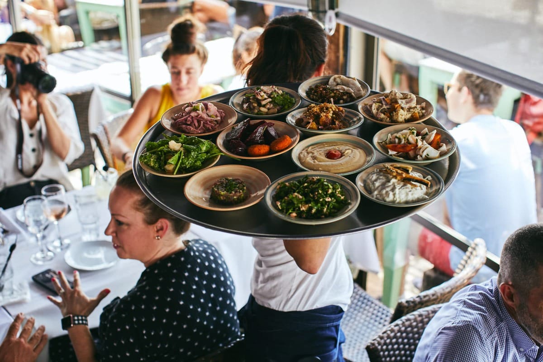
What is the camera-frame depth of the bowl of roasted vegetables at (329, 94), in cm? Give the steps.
Edges: (298, 90), (370, 90)
Real size across the view ≈ 19.0 cm
Size in the image = 370 - 298 = 72 px
Focal length ≈ 510 px
Depth = focal length × real size / size in the image = 510 × 19.0 / 72 = 134.6 cm
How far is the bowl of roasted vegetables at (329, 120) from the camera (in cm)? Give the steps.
Edges: (285, 118), (364, 118)
Real size across the view ≈ 18.6 cm
Size in the image = 364 - 285 = 79 px
Depth = focal length × real size / size in the image = 510 × 18.6 / 79 = 120.1 cm
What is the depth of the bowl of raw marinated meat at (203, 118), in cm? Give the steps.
Edges: (161, 118), (237, 118)
Real size across the view ≈ 18.6 cm
Size in the image = 237 - 161 = 76 px
Depth = focal length × real size / size in the image = 510 × 18.6 / 76 = 124.8 cm
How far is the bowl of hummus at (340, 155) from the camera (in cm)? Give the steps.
Edges: (294, 147), (374, 160)
Real size across the view ≈ 17.9 cm
Size in the image = √((374 - 294)² + (160 - 147)²) = 81 px
Depth = focal length × real size / size in the image = 510 × 17.9 / 81 = 112.7 cm
